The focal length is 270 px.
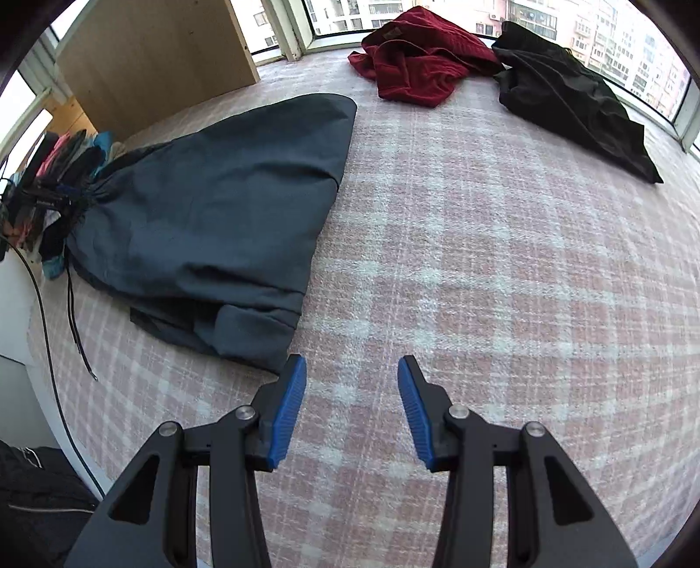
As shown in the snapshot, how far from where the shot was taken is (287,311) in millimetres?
153

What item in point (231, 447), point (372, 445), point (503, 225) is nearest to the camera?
point (231, 447)

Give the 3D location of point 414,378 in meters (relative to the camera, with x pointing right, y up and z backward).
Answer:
(0.024, -0.032, -0.096)

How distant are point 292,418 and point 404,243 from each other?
0.438 feet

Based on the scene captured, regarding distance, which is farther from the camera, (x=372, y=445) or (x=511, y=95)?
(x=511, y=95)

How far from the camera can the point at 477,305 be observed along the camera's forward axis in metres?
0.156

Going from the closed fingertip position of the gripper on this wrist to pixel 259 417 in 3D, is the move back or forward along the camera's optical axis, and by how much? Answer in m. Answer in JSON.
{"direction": "back", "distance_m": 0.055}

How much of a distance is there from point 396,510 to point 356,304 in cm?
13.5

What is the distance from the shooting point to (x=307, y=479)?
13.6 centimetres

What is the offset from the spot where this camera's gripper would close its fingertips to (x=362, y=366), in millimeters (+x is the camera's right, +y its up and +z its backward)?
(5, -8, -27)

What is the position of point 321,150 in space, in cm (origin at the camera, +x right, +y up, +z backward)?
(-2.4, 11.6, -19.9)

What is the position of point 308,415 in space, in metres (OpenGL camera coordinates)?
(-0.026, -0.075, -0.151)

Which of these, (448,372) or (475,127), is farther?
(475,127)

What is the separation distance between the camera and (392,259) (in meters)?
0.176

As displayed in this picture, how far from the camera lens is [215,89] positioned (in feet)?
1.171

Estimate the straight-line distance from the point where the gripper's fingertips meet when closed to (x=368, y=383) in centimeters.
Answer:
3.0

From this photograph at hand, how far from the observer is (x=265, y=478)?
139 mm

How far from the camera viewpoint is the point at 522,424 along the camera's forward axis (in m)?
0.123

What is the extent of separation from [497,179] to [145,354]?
344 millimetres

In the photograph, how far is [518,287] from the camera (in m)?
0.153

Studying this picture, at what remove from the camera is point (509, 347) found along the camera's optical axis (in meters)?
0.142

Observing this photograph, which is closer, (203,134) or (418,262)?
(418,262)

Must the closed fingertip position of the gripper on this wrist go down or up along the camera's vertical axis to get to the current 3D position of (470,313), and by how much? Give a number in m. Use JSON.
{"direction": "up", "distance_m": 0.024}

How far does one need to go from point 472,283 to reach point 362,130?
0.180m

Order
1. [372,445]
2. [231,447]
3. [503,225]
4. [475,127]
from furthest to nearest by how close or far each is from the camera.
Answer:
[475,127] → [503,225] → [372,445] → [231,447]

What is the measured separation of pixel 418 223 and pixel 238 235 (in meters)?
0.126
